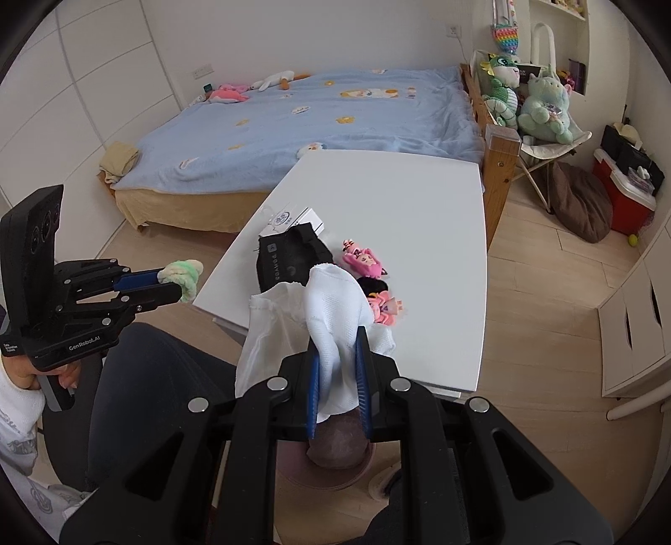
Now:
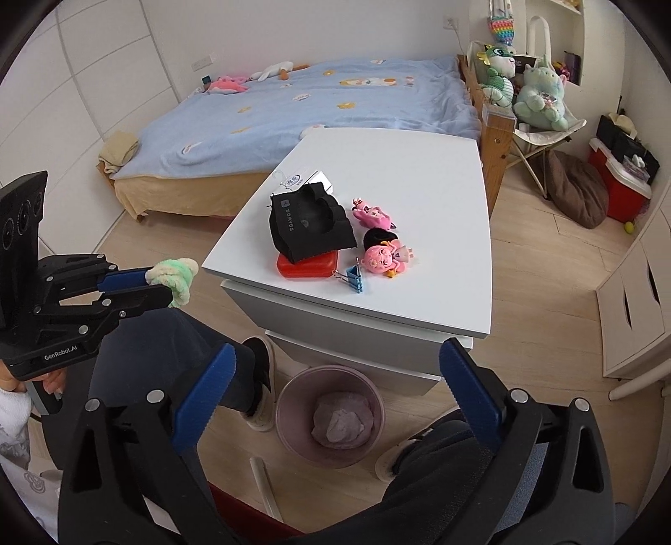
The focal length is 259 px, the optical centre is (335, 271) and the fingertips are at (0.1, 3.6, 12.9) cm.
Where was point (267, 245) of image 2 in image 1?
[254, 290]
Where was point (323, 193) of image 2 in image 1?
[312, 236]
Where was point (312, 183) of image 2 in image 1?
[300, 224]
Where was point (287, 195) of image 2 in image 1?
[274, 238]
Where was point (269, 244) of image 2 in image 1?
[256, 289]
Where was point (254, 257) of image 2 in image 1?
[242, 299]
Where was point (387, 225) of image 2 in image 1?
[377, 273]
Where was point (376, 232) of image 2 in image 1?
[365, 281]
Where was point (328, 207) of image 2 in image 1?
[315, 254]
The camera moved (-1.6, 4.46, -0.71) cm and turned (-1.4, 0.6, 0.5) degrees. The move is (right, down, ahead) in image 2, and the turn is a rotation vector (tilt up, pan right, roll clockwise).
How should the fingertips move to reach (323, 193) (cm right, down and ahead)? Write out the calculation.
In image 1: (312, 236)
Lens distortion: small
Without the rotation = (312, 236) rotated by (1.4, -0.6, -0.5) degrees = (309, 230)
Disparity in y = 230 - 193 = 37 px
Pixels from centre = 230 - 271 = -41 px
Depth = (focal length * move down - pixels from centre * move ahead) / disparity = (259 * 4.46 - (-41) * (-0.71)) / 37 = (1155.14 - 29.11) / 37 = 1126.03 / 37 = 30.4 cm
Right of the camera ≈ -1.4 cm
Down from the camera ≈ -9.5 cm
Offset = (right, down, depth) - fingertips = (-1.4, -9.5, 30.4) - (0.1, 3.6, 12.9) = (-1.5, -13.1, 17.5) cm
If I closed now, would that point be between the fingertips? no
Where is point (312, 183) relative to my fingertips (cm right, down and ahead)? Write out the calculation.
In image 1: (300, 224)
Lens distortion: too large to triangulate
Depth by eye ≈ 29.5 cm
Right of the camera ≈ -2.7 cm
Down from the camera ≈ -10.5 cm
Offset = (right, down, depth) - fingertips = (-2.7, -10.5, 29.5) - (0.1, 3.6, 12.9) = (-2.8, -14.1, 16.6) cm
If I closed now, would that point be between the fingertips? no
